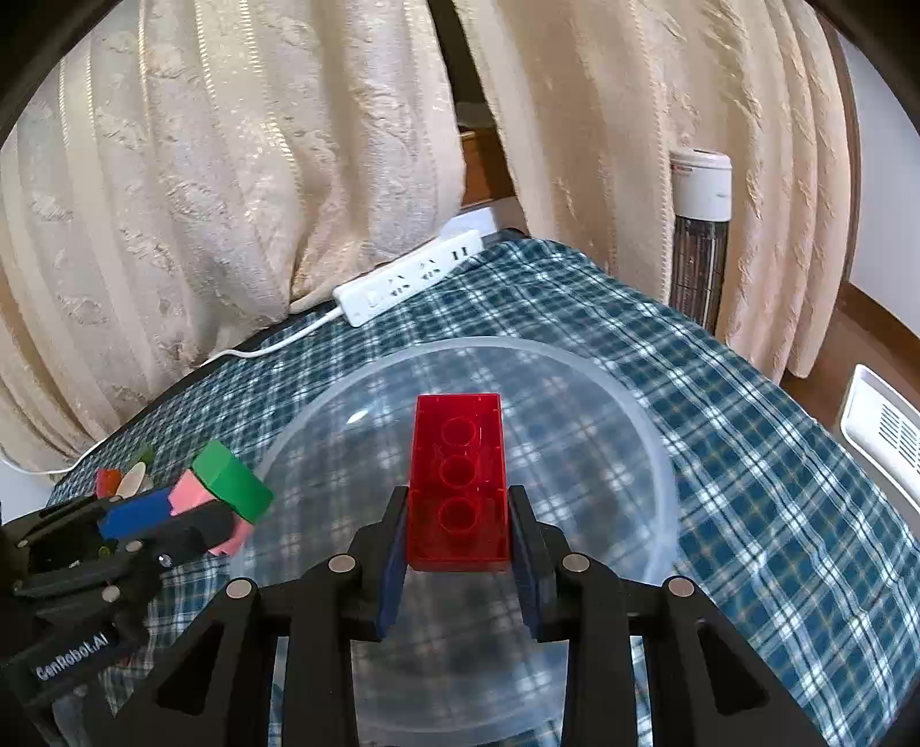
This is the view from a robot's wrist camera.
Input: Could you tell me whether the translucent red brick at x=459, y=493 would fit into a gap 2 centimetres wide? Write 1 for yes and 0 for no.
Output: 0
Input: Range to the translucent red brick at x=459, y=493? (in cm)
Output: 11.4 centimetres from the camera.
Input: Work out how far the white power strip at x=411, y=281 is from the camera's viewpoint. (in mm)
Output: Depth: 382 millimetres.
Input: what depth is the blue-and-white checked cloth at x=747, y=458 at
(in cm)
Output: Depth: 14.6 centimetres.
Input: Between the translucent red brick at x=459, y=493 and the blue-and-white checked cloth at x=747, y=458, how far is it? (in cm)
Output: They're about 16.1 centimetres apart.
